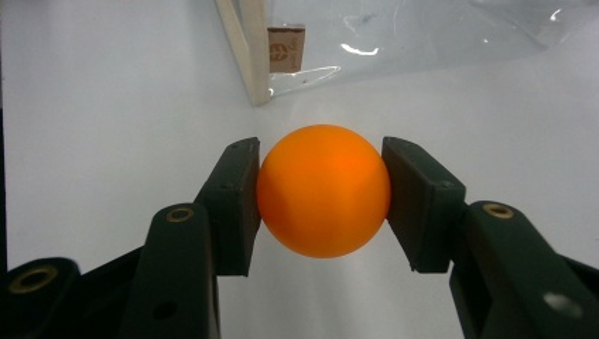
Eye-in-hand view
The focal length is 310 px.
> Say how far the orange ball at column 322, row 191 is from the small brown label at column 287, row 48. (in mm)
91
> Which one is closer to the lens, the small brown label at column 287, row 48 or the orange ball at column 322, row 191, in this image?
orange ball
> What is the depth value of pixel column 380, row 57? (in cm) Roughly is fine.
20
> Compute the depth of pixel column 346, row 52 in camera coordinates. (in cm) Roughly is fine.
20
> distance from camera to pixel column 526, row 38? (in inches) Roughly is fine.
8
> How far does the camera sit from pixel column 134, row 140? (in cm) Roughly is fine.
19
